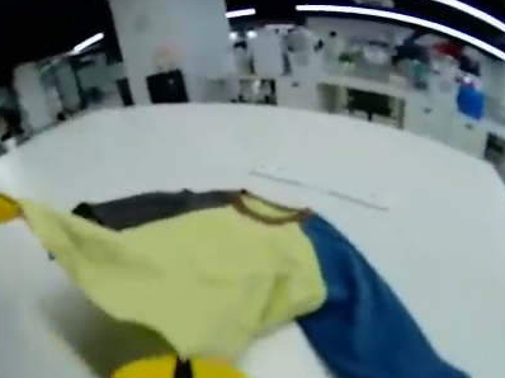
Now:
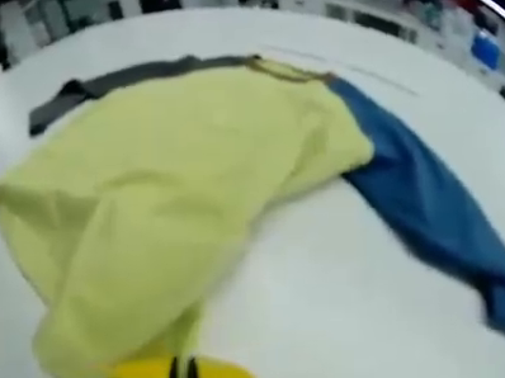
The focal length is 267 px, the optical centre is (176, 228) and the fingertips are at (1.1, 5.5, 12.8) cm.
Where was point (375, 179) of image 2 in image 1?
[322, 321]
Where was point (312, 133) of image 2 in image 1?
[278, 281]
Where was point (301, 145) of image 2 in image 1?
[267, 294]
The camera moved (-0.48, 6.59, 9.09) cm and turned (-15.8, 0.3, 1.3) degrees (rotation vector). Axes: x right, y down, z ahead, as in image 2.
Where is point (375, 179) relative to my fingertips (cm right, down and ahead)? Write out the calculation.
Same point in image 1: (322, 321)
Lens distortion: too large to triangulate
Estimated depth: about 16.0 cm
Right of the camera: about 15.3 cm
Down from the camera: about -3.8 cm
From the fingertips = (right, down, depth) - fingertips = (15.3, -3.8, 16.0) - (1.1, 5.5, 12.8) = (14.2, -9.3, 3.2) cm
Between the fingers? no
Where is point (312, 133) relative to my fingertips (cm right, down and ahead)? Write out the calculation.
Same point in image 1: (278, 281)
Lens distortion: too large to triangulate
Estimated depth: about 19.4 cm
Right of the camera: about 11.5 cm
Down from the camera: about -8.0 cm
From the fingertips = (right, down, depth) - fingertips = (11.5, -8.0, 19.4) - (1.1, 5.5, 12.8) = (10.4, -13.5, 6.6) cm
Between the fingers? no
